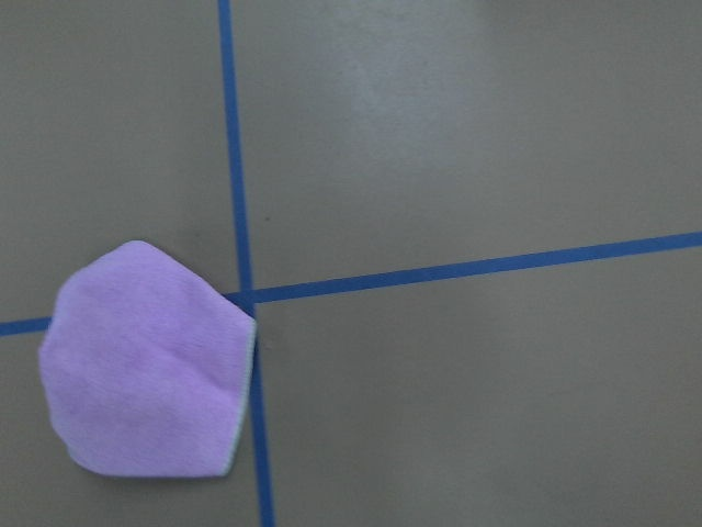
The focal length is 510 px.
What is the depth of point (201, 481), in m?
0.356
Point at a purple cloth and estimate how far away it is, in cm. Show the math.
Pixel: (145, 354)
Edges: (133, 475), (156, 249)
Apparent size = sqrt((156 - 133)^2 + (475 - 249)^2) = 227 px
True size ≈ 15.3 cm
Distance from the camera = focal length * true size / apparent size = 510 * 15.3 / 227 = 34.4 cm
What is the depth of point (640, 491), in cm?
33.6
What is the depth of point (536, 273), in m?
0.363
